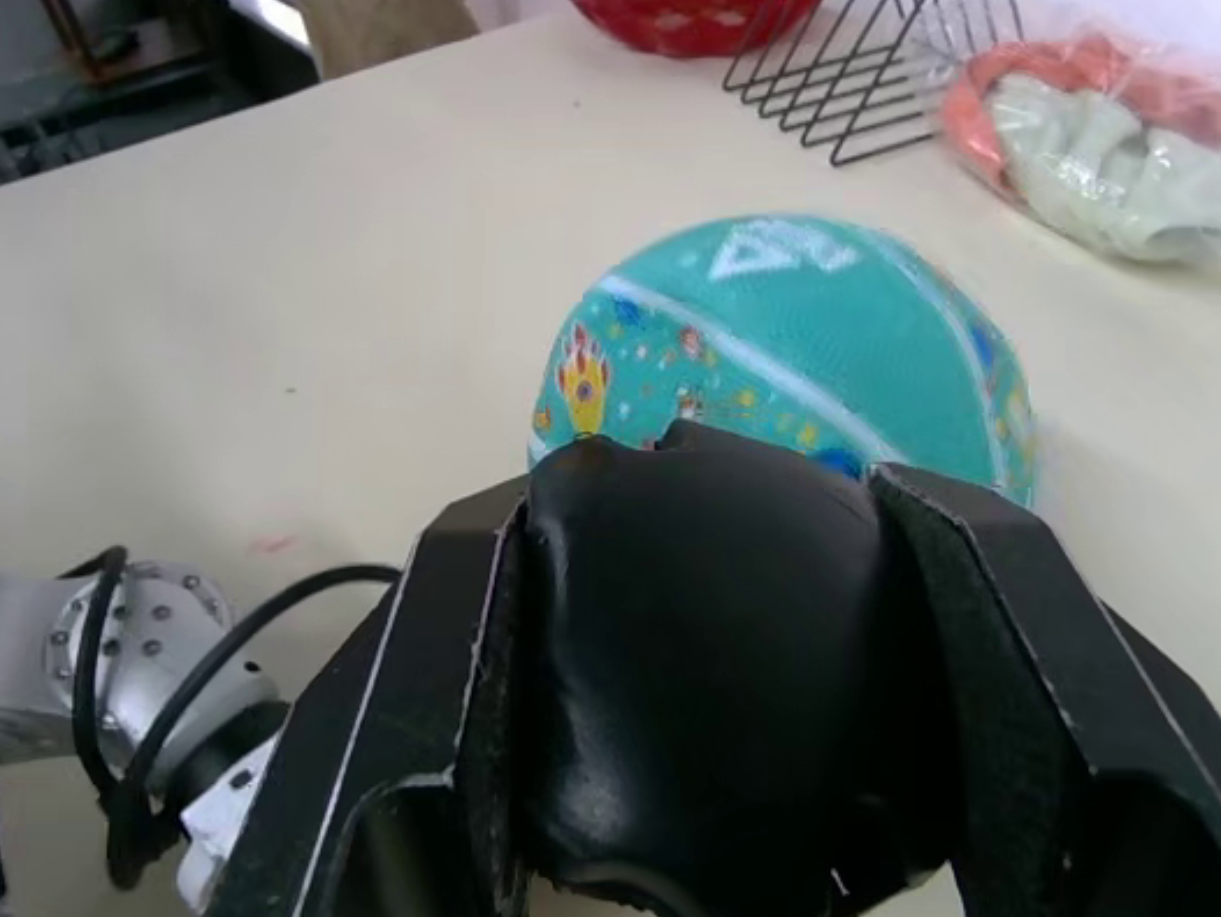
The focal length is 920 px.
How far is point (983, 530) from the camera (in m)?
0.073
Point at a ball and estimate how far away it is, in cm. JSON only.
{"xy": [806, 358], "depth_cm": 27.2}
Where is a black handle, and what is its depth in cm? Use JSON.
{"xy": [725, 686], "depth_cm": 6.9}
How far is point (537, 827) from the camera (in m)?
0.068
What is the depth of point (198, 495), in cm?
45.4
